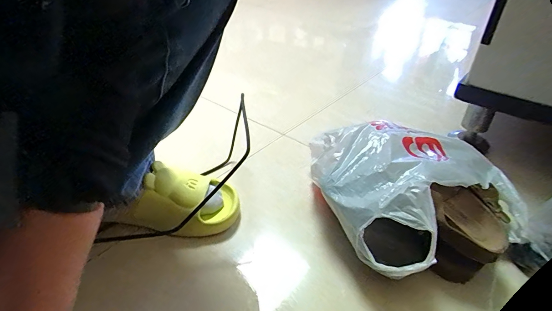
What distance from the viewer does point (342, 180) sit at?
43.0cm

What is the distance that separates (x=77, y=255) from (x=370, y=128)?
38.8 centimetres

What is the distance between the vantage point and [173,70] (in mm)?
332

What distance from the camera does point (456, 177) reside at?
1.284ft

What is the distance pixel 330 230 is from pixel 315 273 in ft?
0.249

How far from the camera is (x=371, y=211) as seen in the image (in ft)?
1.233

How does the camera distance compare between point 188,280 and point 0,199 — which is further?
point 188,280

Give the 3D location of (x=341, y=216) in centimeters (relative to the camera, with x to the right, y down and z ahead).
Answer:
(8.1, 7.6, 40.6)

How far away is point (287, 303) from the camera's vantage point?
14.97 inches

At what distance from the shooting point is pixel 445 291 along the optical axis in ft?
1.295

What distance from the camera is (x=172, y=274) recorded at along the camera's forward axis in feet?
1.352

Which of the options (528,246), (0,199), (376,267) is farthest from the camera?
(528,246)

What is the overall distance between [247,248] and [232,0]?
0.302 metres

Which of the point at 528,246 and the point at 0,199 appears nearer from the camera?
the point at 0,199

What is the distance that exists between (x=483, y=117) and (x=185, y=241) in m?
0.551

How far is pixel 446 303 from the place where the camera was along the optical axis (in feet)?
1.254

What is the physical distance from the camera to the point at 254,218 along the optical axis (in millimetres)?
491

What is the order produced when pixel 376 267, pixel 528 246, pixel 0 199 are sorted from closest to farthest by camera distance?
1. pixel 0 199
2. pixel 376 267
3. pixel 528 246

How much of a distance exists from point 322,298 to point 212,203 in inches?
7.81

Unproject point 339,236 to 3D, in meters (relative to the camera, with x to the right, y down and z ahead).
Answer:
(0.088, 0.113, 0.457)

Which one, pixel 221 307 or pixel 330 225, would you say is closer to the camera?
pixel 221 307

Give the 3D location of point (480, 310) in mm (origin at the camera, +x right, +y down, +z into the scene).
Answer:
(235, 177, 377)

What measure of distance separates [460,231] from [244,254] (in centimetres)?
26.4
